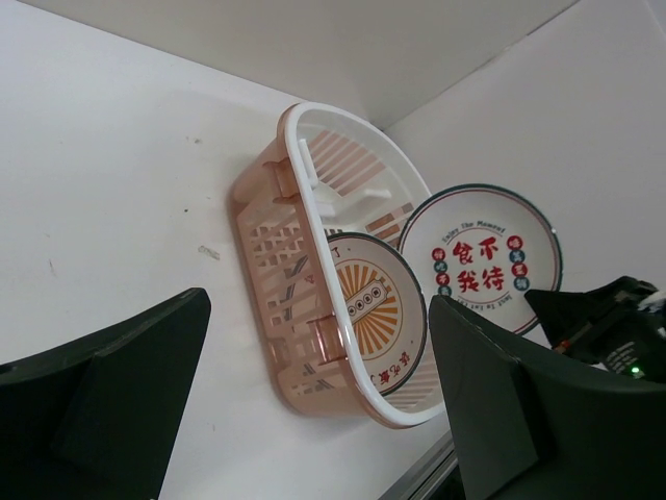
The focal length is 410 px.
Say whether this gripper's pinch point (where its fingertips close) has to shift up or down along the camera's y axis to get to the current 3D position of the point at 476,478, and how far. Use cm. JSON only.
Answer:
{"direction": "down", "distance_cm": 3.9}

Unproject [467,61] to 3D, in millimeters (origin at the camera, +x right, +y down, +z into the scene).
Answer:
(291, -414, 876)

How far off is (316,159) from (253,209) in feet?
0.560

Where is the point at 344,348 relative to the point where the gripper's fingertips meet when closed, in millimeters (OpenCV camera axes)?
(18, 75, 248)

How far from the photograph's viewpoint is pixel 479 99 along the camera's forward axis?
0.914 metres

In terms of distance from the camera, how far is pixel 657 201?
0.725 meters

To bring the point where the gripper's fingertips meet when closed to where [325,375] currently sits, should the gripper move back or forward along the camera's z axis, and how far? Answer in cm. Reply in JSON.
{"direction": "forward", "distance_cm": 28.2}

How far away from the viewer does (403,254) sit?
1.768 ft

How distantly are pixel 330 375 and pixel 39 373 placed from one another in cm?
37.1

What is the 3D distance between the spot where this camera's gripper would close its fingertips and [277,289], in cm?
34.5

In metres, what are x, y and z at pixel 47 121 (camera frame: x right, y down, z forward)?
(-0.302, -0.140, 0.428)

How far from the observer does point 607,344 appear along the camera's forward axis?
14.89 inches

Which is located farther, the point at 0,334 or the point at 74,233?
the point at 74,233

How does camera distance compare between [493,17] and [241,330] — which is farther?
[493,17]

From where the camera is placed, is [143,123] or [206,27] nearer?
[143,123]

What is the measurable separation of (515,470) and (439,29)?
32.18 inches

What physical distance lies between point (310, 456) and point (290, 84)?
62.4 cm

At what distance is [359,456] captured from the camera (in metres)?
0.578

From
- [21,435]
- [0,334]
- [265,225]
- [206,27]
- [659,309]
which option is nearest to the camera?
[21,435]

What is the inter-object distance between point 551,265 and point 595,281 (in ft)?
1.386

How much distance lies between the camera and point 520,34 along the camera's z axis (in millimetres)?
841

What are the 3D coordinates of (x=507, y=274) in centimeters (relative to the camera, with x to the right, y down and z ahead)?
(21.2, 2.5, 49.5)

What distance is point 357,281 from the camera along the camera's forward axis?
498 millimetres

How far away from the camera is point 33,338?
1.150 feet

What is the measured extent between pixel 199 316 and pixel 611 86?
90.2cm

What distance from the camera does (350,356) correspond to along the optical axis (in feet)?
1.296

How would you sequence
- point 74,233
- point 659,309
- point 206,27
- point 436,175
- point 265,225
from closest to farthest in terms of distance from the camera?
1. point 659,309
2. point 74,233
3. point 265,225
4. point 206,27
5. point 436,175
